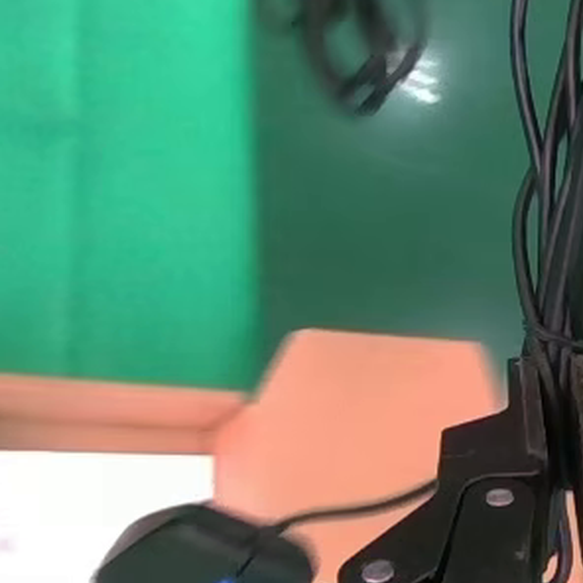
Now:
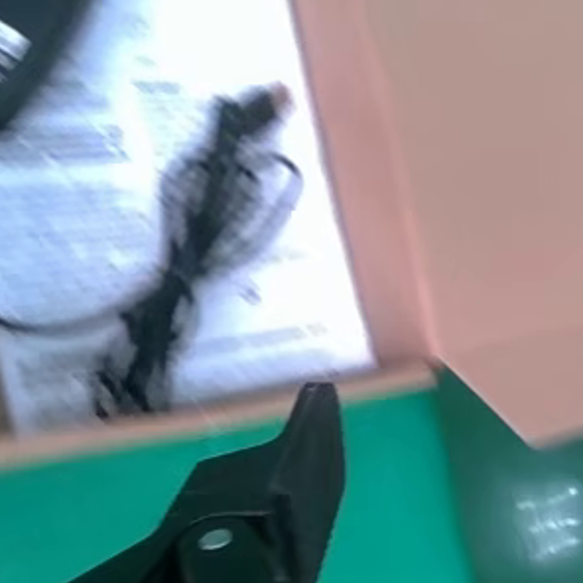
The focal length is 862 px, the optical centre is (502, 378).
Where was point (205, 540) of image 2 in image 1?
on the gripper
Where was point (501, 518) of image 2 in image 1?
out of view
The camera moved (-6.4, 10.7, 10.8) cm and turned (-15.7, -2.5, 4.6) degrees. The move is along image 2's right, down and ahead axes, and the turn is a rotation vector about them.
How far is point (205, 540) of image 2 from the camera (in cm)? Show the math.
Same point in image 1: it moves with the camera, so can't triangulate
Estimated depth: about 10.7 cm
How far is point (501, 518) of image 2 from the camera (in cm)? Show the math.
Same point in image 1: out of view, so can't triangulate
Estimated depth: about 40.6 cm
